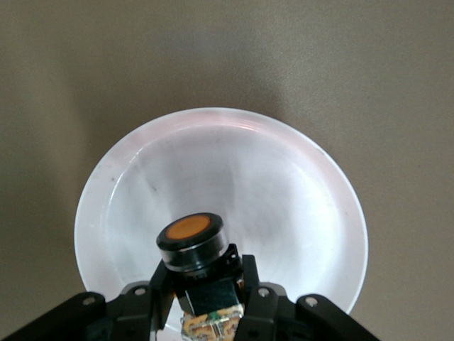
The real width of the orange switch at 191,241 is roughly 3.2 cm.
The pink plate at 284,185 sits 17.6 cm from the camera.
